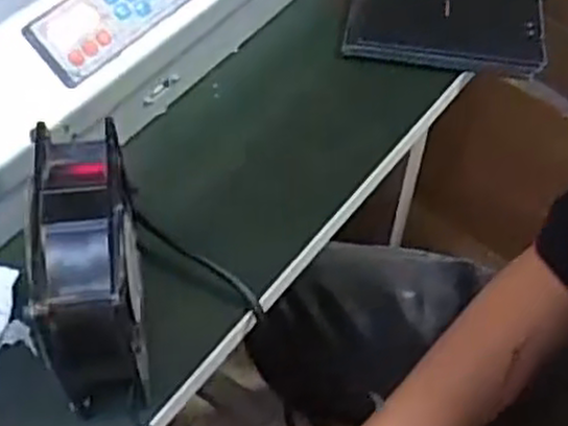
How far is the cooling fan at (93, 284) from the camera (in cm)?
42.8
